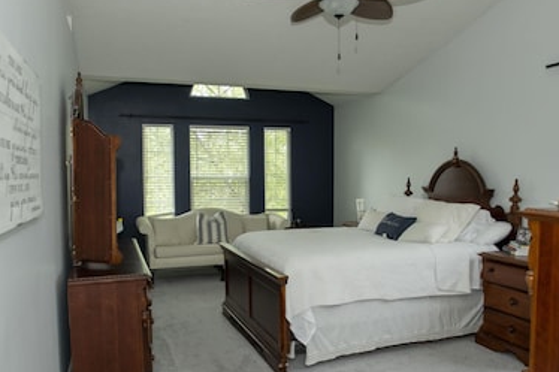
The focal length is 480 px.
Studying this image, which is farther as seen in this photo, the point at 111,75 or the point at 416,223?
the point at 111,75

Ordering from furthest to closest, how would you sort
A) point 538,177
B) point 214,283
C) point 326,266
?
point 214,283, point 538,177, point 326,266

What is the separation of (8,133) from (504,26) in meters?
4.19

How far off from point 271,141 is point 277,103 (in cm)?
58

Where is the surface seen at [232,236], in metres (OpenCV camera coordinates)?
(-0.64, 0.70, 6.54)

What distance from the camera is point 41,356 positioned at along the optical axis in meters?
2.10

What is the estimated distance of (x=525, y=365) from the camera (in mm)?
3289

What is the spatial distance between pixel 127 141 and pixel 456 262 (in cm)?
477

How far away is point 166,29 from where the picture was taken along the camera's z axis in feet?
14.7

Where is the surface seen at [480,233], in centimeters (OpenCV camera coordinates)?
(175, 42, 414)

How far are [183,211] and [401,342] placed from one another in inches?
163

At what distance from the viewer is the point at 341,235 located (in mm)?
4357

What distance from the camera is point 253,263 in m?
3.70

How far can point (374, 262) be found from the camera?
3450 mm

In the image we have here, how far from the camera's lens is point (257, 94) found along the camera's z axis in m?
7.31

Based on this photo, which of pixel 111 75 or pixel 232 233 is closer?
pixel 111 75

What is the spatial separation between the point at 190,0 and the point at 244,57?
116 centimetres

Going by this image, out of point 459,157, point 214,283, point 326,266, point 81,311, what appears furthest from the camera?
point 214,283

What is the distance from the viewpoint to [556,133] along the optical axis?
12.5ft

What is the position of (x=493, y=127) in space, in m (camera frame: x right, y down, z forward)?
(1.99, -0.54, 4.47)

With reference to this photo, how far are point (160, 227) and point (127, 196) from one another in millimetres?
921

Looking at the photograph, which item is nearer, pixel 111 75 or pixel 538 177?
pixel 538 177

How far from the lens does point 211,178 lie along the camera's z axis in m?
7.13
